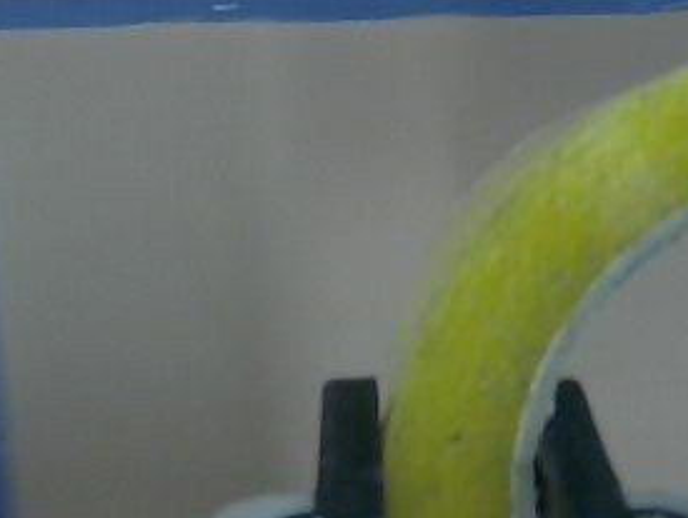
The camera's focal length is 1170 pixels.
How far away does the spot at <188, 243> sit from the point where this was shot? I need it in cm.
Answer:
About 30.7 centimetres.
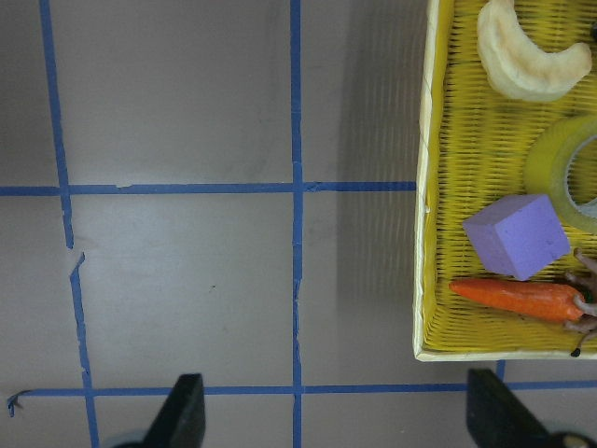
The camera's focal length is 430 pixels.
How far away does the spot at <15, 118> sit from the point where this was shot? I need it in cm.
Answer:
About 43.6 centimetres.
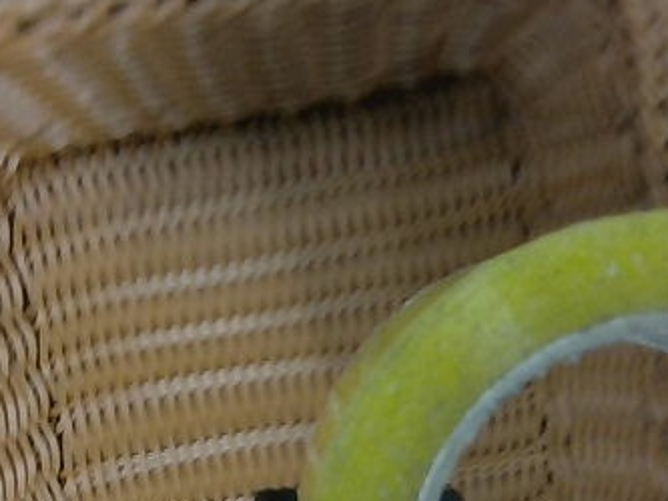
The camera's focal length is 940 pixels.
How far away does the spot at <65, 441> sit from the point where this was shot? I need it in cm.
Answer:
About 32.3 centimetres.
